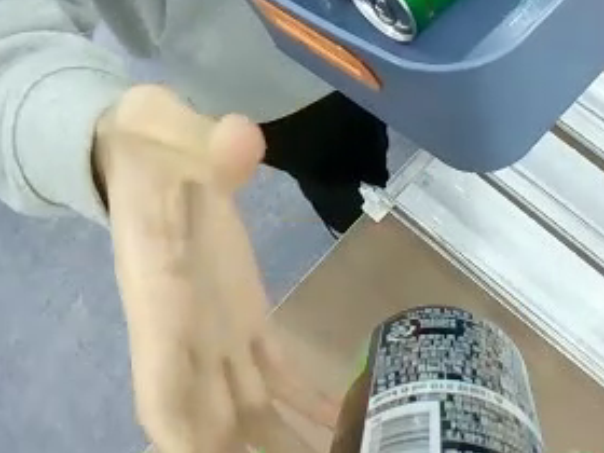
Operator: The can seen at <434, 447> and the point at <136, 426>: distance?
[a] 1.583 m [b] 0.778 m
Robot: [a] 1.583 m
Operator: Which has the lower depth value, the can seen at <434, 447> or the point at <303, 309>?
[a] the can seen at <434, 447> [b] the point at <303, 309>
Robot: [a] the can seen at <434, 447>
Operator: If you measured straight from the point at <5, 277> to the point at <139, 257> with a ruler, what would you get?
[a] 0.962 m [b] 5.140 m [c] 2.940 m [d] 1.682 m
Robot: [d] 1.682 m
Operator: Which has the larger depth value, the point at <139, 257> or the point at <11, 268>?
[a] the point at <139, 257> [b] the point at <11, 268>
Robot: [b] the point at <11, 268>
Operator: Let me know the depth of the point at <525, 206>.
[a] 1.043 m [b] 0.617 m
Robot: [b] 0.617 m
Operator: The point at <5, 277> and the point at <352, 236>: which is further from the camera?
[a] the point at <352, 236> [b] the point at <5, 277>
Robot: [b] the point at <5, 277>
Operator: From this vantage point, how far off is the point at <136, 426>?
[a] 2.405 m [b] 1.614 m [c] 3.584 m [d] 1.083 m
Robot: [b] 1.614 m
